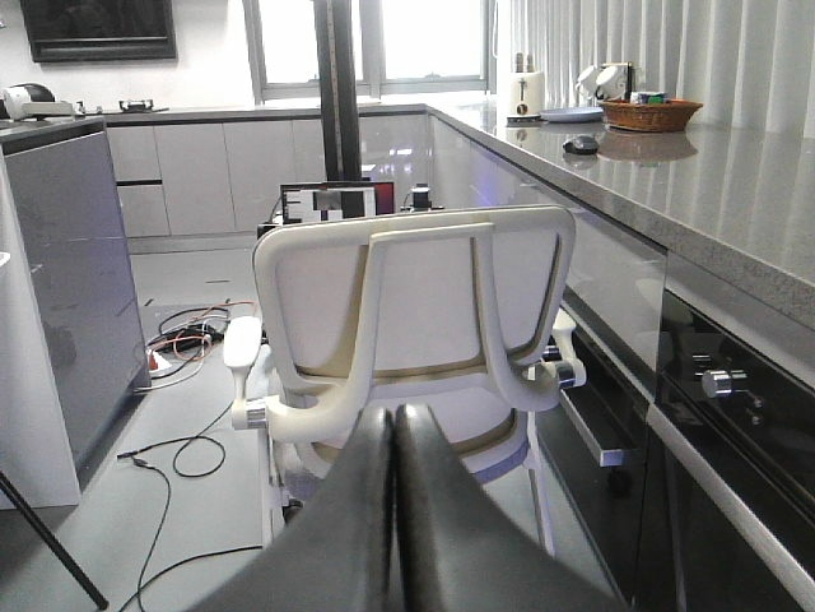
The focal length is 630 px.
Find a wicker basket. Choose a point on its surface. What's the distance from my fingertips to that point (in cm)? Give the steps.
Where the fingertips would meet: at (393, 435), depth: about 12.0 cm
Wicker basket: at (671, 115), depth: about 168.4 cm
Forward = object depth - fingertip depth = 168.4 - 12.0 = 156.4 cm
Right of the fingertips: about 74.3 cm
Down from the fingertips: about -46.4 cm
Straight-line distance = sqrt(forward^2 + right^2 + down^2) = sqrt(156.4^2 + 74.3^2 + (-46.4)^2) = 179.3 cm
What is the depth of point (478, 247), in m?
0.773
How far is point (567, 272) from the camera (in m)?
0.891
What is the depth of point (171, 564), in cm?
142.6
